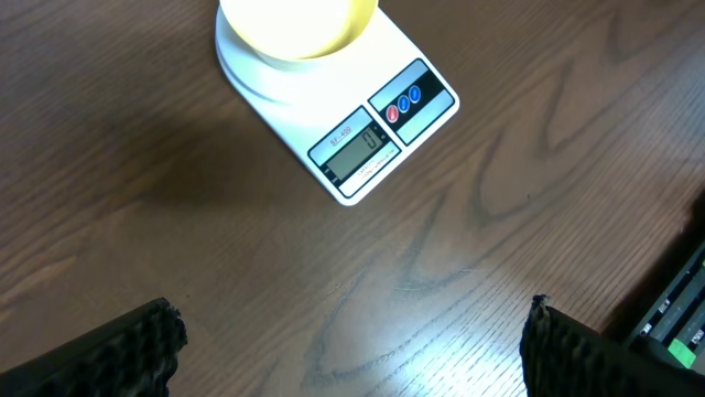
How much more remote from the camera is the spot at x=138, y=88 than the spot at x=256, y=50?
74 millimetres
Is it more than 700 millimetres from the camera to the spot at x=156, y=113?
No
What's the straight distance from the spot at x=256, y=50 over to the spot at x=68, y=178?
209 millimetres
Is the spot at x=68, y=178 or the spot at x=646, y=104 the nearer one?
The spot at x=68, y=178
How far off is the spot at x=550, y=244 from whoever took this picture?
340 millimetres
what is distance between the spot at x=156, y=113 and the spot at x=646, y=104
490 millimetres
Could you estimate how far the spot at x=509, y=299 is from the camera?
329 millimetres
